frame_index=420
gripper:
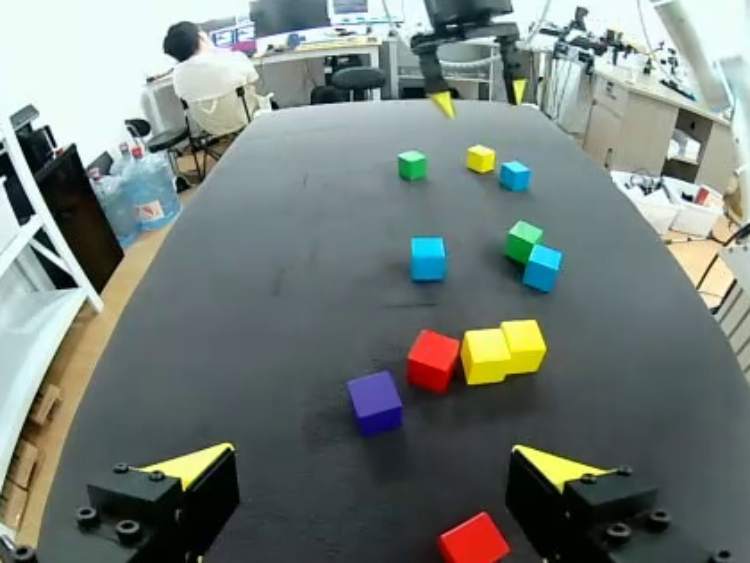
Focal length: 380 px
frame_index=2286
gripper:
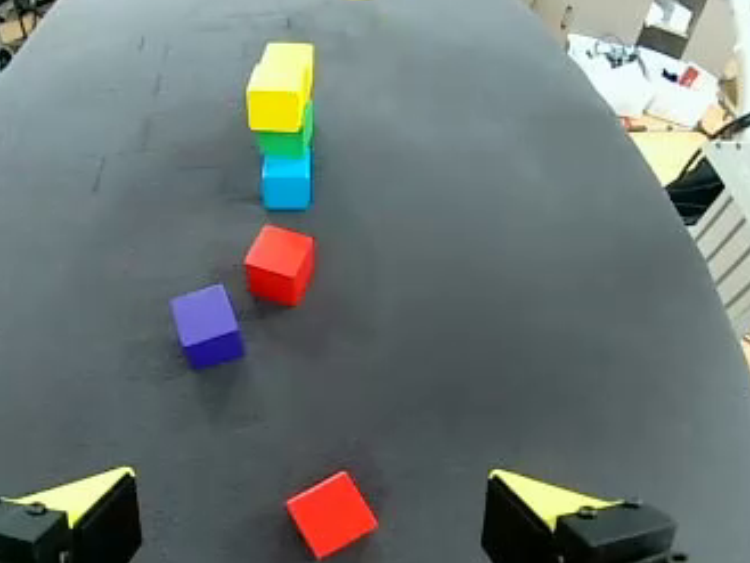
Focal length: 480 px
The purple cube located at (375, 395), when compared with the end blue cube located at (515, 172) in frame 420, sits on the left.
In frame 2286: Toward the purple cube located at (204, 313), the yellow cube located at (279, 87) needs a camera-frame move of 38 millimeters to the left, 127 millimeters down and 7 millimeters back.
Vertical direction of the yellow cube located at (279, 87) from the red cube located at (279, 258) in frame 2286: up
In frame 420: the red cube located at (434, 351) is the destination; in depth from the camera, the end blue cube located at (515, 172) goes closer
